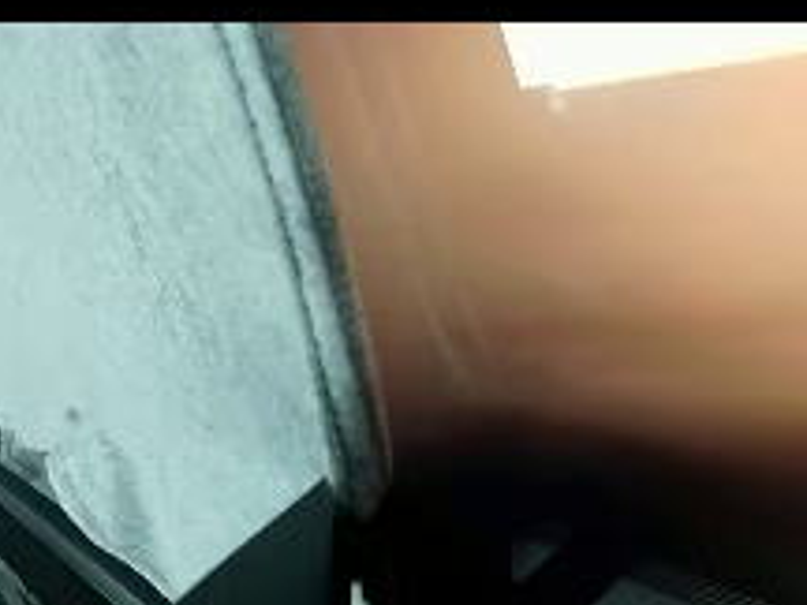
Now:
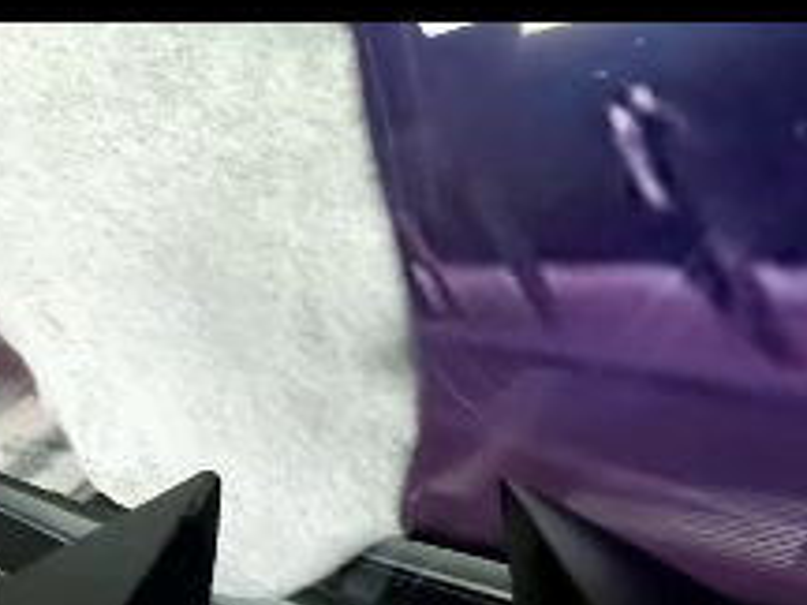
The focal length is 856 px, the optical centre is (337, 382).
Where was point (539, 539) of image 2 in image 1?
on the gripper
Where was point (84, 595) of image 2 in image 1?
on the gripper
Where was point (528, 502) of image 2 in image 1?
on the gripper
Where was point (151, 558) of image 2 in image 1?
on the gripper
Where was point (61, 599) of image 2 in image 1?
on the gripper
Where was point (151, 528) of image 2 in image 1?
on the gripper
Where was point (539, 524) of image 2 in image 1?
on the gripper
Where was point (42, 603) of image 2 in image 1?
on the gripper
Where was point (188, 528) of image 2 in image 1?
on the gripper
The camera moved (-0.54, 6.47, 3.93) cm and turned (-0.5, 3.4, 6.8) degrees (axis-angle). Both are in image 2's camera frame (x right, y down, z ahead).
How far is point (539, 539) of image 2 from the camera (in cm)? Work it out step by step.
Same point in image 1: it moves with the camera, so can't triangulate
Estimated depth: about 13.9 cm
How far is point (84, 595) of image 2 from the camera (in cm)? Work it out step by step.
Same point in image 1: it moves with the camera, so can't triangulate
Estimated depth: about 10.9 cm
